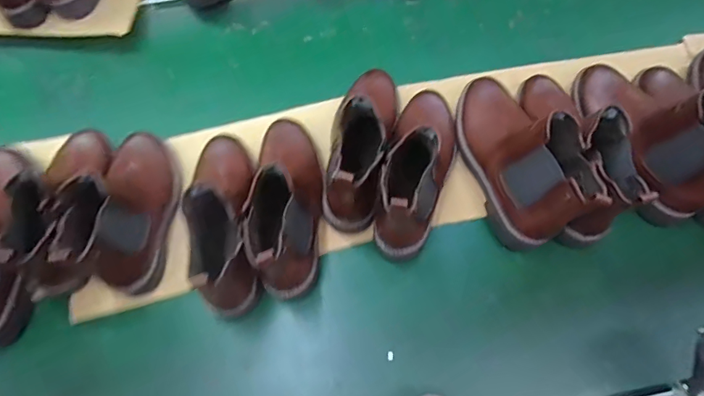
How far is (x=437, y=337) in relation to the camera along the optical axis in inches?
24.59

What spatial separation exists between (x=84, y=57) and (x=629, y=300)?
37.45 inches

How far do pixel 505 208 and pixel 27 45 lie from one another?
842 millimetres

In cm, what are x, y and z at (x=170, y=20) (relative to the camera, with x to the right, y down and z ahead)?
(-32.8, -32.1, 81.4)

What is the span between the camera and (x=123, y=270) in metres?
0.564

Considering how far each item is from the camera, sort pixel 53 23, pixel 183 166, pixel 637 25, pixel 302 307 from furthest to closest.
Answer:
pixel 637 25, pixel 53 23, pixel 183 166, pixel 302 307

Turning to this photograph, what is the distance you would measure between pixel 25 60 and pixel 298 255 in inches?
24.66

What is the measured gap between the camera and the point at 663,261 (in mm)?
649

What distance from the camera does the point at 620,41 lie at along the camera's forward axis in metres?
0.905

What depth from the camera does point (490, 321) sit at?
0.621 metres

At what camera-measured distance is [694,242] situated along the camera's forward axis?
0.645 m

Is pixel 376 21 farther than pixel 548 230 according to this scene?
Yes

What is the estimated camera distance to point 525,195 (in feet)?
1.851

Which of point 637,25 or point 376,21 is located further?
point 637,25

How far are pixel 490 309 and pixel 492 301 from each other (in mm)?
11

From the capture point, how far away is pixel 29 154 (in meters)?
0.694

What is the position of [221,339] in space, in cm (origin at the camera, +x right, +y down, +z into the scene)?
(-17.6, 19.1, 60.6)

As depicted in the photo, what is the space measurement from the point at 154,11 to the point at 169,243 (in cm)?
44.7

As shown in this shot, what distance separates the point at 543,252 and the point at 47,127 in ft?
2.752

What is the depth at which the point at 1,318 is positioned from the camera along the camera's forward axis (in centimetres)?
59.0

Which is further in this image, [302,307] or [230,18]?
[230,18]

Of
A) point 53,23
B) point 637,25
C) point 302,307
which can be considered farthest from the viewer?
point 637,25

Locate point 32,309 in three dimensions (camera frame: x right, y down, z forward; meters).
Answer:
(-0.441, 0.154, 0.624)
